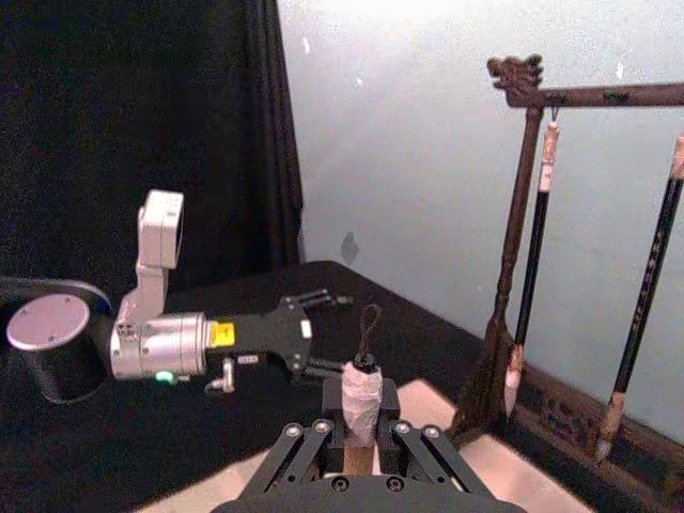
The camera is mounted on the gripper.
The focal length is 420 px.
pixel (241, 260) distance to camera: 99.2 centimetres
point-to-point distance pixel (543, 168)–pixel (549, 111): 20.3 centimetres
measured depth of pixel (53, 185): 75.8 centimetres
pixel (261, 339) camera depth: 38.9 centimetres
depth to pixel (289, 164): 97.2 centimetres
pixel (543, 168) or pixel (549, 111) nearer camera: pixel (543, 168)
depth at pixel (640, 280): 42.8 centimetres
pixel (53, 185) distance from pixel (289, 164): 46.4 centimetres
